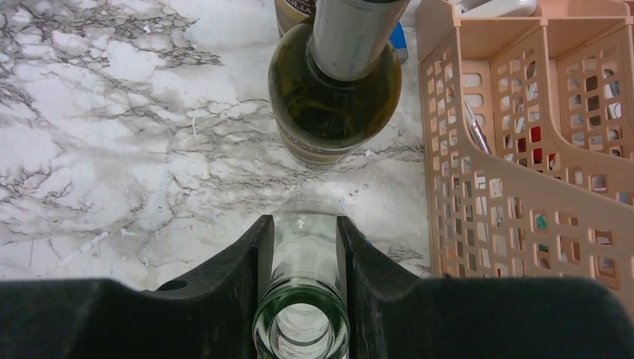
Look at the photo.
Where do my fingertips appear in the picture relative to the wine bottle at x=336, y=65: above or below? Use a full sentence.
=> The fingertips appear below the wine bottle at x=336, y=65 in the picture.
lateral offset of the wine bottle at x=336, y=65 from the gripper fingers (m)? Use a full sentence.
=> The arm's lateral step to align the jaws with the wine bottle at x=336, y=65 is 0.012 meters to the right.
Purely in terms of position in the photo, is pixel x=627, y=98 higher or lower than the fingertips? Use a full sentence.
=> Pixel x=627, y=98 is higher in the photo.
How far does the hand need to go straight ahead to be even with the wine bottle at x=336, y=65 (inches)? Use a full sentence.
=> The approach depth from the fingertips to the wine bottle at x=336, y=65 is about 1.4 inches.
